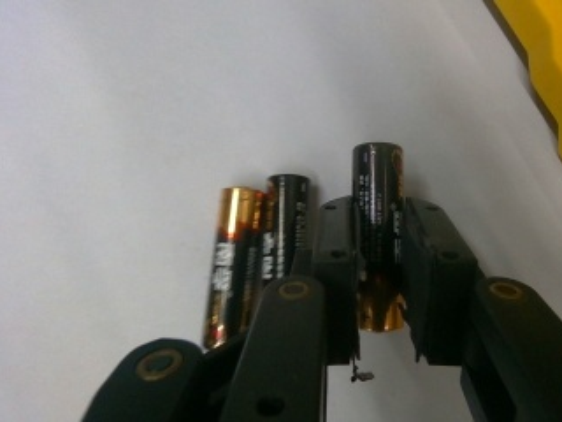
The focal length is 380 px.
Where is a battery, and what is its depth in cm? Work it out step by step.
Position in the image: (236, 261)
Edges: (211, 265), (257, 271)
Apparent span = √((257 - 211)² + (271 - 265)²) = 46 px
Actual span ≈ 1.4 cm
Depth = focal length × actual span / apparent span = 380 × 1.4 / 46 = 11.6 cm
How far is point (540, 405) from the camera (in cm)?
4.7
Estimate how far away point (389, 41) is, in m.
0.14
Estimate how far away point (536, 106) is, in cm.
13.6
